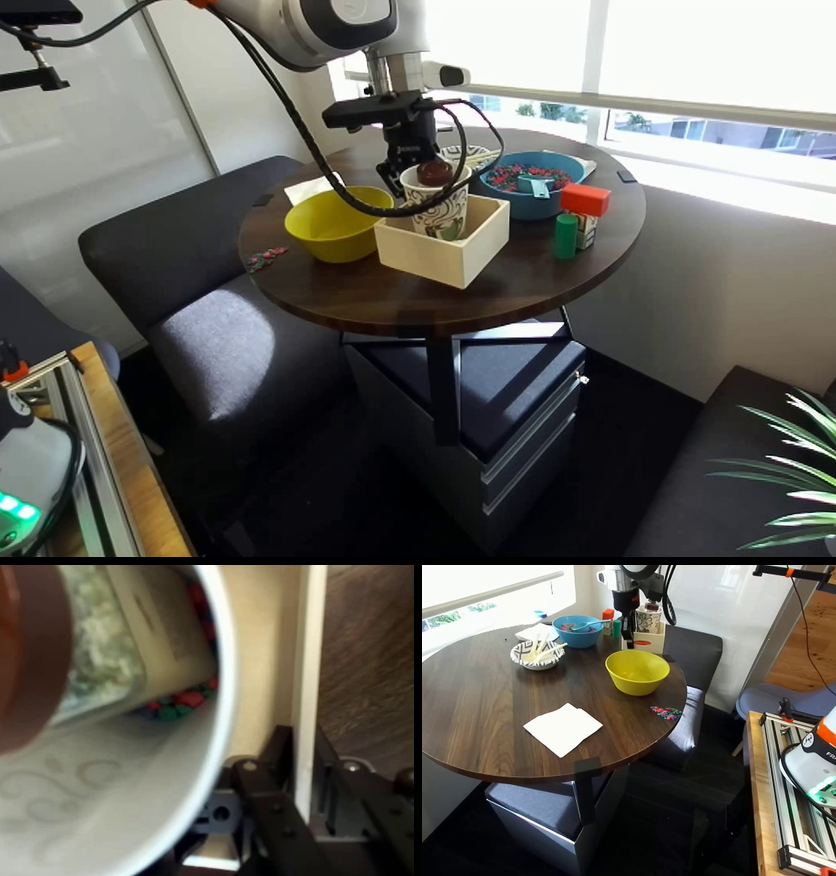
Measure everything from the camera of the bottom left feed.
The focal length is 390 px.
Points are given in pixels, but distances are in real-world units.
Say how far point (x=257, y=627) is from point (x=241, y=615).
1.1 cm

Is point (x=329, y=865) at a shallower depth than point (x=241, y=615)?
Yes

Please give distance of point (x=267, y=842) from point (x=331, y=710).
14.1 cm

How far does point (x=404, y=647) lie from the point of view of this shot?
20.0 cm

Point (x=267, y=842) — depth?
8.8 cm

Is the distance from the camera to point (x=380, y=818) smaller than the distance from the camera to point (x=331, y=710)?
Yes

